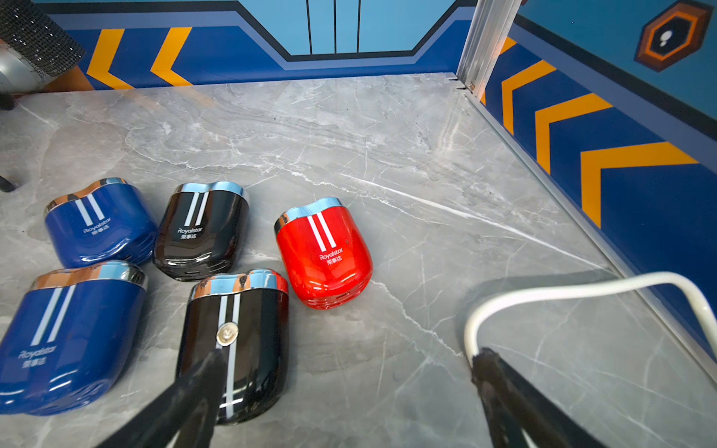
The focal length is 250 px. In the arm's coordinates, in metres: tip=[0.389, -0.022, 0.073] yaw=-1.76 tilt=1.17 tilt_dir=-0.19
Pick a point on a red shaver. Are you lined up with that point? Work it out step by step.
Red shaver: pixel (323, 252)
Spot straight below the gripper: (349, 390)
Offset right in the picture ≈ -0.018 m
Offset up in the picture ≈ 0.064 m
Picture right, in the arm's axes = (cos(yaw), sin(yaw)) = (cos(-1.76), sin(-1.76)) = (-0.188, -0.982)
Picture up, in the arm's axes = (-sin(yaw), cos(yaw)) = (0.982, -0.188)
Move = offset right · picture right + offset up · picture up = -0.018 · (-0.188, -0.982) + 0.064 · (0.982, -0.188) = (0.066, 0.006) m
New position = tip + move = (0.389, -0.022) + (0.066, 0.006) = (0.455, -0.016) m
Length of the move = √(0.066² + 0.006²) = 0.066 m
Lined up (within 0.02 m)? 0.066 ≥ 0.02, so no
